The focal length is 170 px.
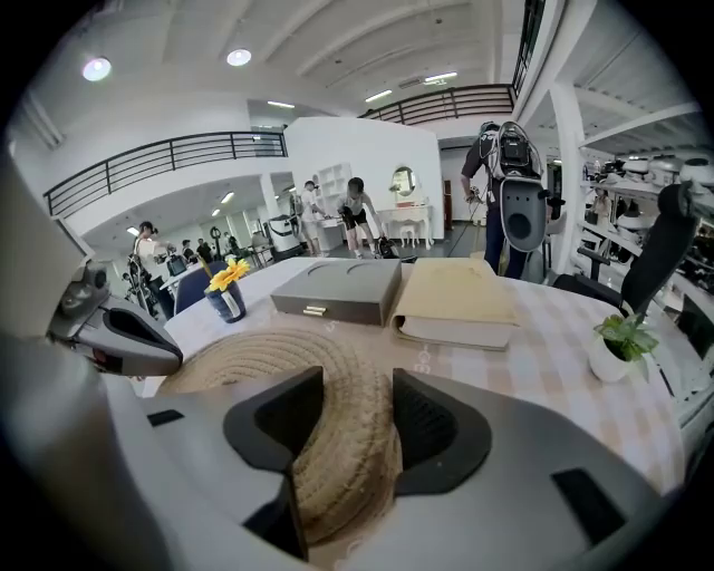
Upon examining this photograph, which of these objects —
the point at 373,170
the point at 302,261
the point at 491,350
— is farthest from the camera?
the point at 373,170

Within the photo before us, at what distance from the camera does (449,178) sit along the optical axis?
398.8 cm

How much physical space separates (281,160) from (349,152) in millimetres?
2178

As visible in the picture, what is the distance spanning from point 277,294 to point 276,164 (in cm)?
514.1

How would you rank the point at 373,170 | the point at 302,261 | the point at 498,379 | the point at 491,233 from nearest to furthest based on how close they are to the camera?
the point at 498,379, the point at 302,261, the point at 491,233, the point at 373,170

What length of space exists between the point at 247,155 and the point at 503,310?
216.39 inches

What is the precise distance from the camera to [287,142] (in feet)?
11.646

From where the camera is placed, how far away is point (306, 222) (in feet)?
10.620

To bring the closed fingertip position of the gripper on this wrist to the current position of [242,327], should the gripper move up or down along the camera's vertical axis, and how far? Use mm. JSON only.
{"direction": "down", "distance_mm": 35}

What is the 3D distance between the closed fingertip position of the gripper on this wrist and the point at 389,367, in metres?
0.105

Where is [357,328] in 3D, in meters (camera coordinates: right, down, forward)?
(-0.003, 0.067, 0.266)

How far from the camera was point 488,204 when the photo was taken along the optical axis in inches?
38.32

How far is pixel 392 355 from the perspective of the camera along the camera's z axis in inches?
8.18

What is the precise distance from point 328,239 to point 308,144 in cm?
247.5

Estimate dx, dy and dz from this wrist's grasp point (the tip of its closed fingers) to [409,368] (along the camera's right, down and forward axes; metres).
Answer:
(0.067, 0.044, 0.077)

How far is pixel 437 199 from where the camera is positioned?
8.908 ft

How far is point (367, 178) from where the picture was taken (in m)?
3.110

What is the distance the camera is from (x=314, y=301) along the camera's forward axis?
0.937 ft

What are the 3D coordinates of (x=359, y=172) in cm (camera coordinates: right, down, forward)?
(1.3, -238.8, 311.9)

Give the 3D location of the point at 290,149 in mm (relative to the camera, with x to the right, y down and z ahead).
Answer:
(-1848, -3690, 3621)

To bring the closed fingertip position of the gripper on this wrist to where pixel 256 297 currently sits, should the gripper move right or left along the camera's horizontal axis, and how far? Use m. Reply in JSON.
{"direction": "left", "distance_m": 0.296}

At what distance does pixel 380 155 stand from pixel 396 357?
3706 millimetres

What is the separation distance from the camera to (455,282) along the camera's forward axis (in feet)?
0.840

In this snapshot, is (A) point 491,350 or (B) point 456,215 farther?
(B) point 456,215

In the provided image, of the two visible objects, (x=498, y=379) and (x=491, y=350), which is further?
(x=491, y=350)

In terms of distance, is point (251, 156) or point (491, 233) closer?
point (491, 233)

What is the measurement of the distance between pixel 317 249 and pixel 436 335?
11.871 feet
